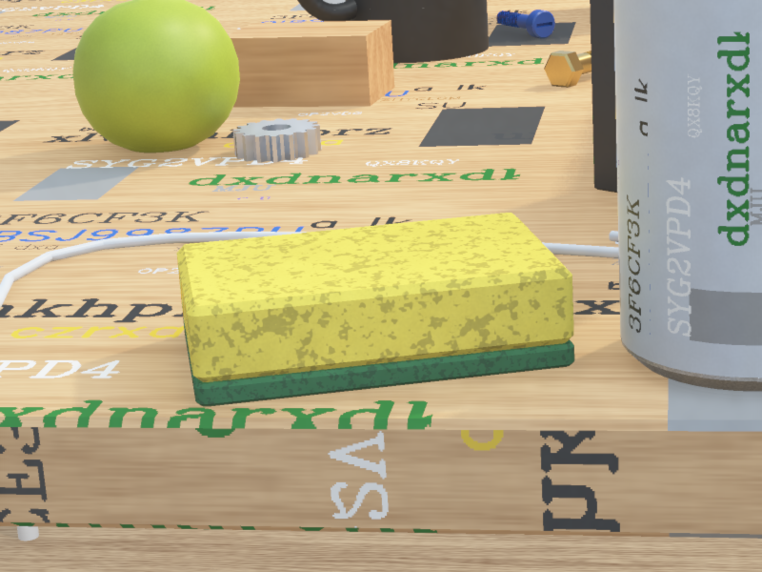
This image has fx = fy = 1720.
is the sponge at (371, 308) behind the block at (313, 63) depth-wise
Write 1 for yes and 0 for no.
0

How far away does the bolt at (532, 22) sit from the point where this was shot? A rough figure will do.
around 93 cm

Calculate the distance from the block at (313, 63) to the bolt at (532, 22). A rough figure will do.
around 19 cm

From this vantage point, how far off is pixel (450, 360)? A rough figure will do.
around 43 cm

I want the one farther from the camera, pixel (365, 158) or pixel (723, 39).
pixel (365, 158)

